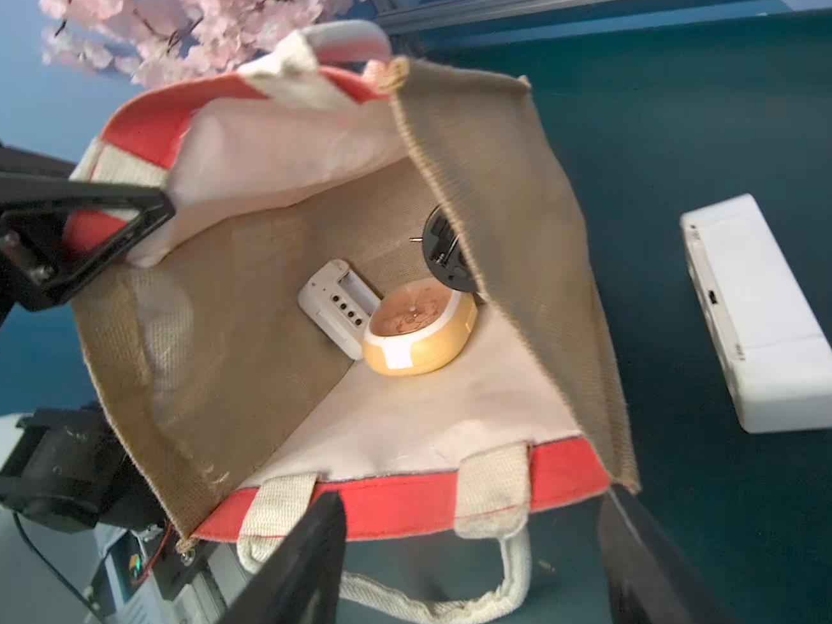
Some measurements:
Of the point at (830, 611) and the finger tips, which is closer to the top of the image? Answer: The finger tips
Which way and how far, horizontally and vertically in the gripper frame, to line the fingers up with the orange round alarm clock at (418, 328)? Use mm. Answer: 34 millimetres to the left, 99 millimetres down
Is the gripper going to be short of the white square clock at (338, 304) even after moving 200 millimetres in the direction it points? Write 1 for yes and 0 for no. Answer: 1
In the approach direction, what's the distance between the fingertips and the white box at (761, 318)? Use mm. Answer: About 160 millimetres
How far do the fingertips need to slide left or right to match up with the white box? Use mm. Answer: 180 millimetres to the right
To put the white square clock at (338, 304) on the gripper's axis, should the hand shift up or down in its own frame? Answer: Down
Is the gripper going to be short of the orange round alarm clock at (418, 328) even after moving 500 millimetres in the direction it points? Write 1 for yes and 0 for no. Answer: 0
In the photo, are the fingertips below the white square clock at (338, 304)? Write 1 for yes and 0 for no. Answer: 1
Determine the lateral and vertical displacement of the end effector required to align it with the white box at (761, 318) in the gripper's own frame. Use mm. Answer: 180 millimetres to the right, 42 millimetres down
